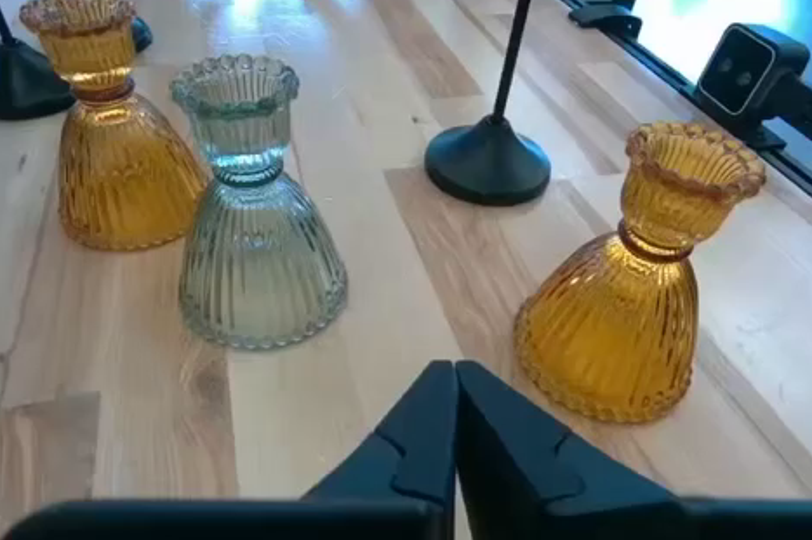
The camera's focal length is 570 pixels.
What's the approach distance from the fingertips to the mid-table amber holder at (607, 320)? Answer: about 90 millimetres
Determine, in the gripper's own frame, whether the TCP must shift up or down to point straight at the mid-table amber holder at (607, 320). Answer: down
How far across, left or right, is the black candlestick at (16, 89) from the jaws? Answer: left by 243 millimetres
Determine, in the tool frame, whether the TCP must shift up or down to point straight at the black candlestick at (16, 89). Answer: up
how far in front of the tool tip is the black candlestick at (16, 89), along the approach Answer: about 255 millimetres
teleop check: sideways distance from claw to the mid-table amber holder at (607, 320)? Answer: right by 62 millimetres
